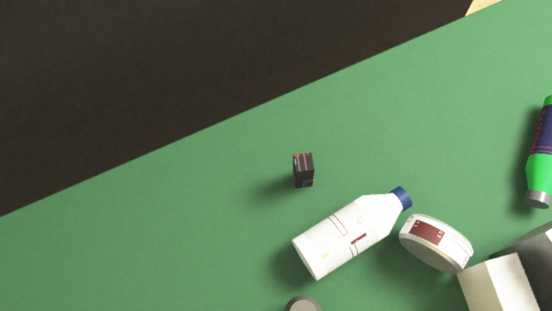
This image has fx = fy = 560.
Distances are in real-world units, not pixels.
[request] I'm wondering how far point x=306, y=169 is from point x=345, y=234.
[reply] 9.0cm.
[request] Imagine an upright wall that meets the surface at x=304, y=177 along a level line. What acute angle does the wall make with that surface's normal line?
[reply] 90 deg.
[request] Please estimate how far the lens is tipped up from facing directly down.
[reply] 18 deg.
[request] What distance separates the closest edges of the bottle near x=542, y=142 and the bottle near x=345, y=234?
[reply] 14.4cm.
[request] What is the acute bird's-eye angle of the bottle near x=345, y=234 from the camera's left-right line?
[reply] 32 deg.
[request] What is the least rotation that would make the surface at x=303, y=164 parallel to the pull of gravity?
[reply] 90 deg.
